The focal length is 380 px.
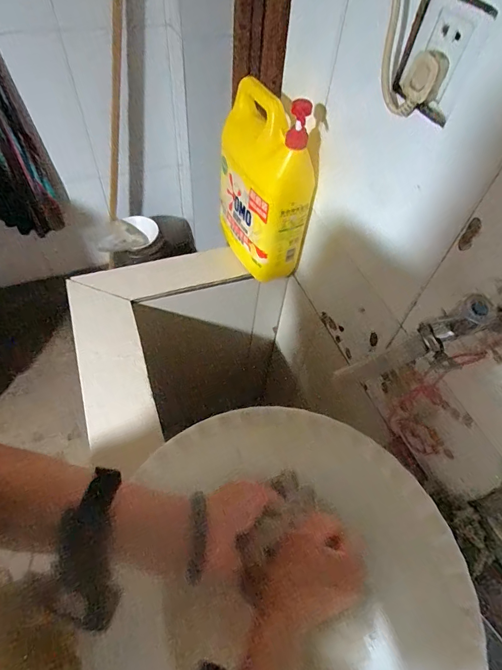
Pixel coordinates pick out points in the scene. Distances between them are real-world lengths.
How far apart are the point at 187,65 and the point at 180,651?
1.59m

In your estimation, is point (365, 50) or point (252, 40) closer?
point (365, 50)

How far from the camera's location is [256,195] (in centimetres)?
66.2

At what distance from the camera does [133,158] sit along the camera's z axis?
153.3cm

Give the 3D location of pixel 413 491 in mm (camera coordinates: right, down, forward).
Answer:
(187, 179, 440)

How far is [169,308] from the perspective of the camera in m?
0.80

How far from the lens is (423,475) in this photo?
22.27 inches

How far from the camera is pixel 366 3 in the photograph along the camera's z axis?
0.49 metres

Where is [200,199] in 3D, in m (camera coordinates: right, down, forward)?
(-0.233, -0.623, 1.759)

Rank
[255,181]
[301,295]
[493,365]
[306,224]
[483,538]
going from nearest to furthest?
[493,365] → [483,538] → [255,181] → [306,224] → [301,295]

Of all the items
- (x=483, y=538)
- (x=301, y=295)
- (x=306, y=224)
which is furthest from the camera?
(x=301, y=295)

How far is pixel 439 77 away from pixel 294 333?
2.062ft

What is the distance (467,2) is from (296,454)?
1.634 ft

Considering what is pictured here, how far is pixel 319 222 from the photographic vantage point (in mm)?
717

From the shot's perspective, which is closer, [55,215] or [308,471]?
[308,471]

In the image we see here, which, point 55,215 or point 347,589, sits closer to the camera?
point 347,589

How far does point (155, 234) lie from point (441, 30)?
123.8 centimetres

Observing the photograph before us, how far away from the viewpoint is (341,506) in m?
0.47

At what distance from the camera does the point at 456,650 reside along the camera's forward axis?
0.37m

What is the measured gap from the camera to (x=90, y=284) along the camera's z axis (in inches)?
29.54

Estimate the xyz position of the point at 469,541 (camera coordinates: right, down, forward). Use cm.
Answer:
(28.0, 26.6, 49.3)

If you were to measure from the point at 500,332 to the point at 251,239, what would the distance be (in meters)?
0.45

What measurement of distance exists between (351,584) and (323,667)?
0.09m
